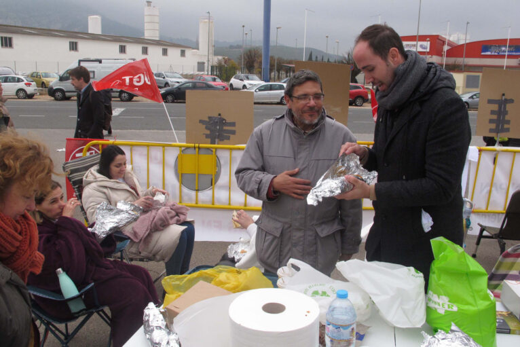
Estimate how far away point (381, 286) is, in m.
1.666
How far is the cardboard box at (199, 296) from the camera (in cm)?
172.6
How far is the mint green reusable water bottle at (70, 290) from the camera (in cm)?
251.8
